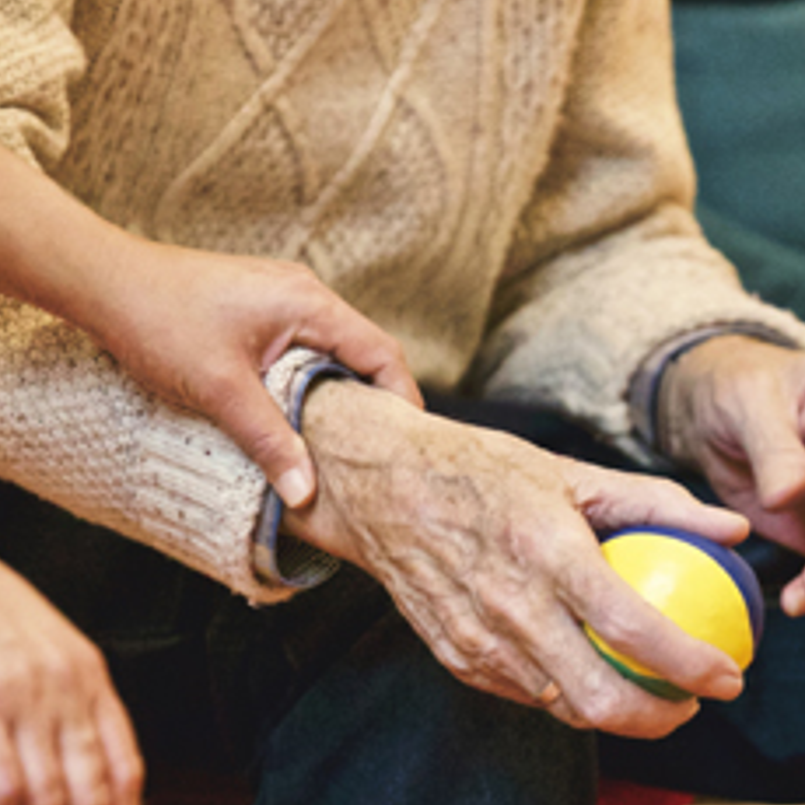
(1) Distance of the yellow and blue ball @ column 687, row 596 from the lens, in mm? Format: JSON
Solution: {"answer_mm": 622}
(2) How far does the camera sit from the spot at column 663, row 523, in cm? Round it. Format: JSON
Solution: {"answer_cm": 64}
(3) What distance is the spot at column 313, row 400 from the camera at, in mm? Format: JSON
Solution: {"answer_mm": 668}
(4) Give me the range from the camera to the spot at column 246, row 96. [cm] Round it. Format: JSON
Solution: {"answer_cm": 79}
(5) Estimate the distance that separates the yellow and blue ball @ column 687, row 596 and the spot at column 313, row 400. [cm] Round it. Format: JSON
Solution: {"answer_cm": 16}
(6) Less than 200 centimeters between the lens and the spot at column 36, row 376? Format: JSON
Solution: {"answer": true}
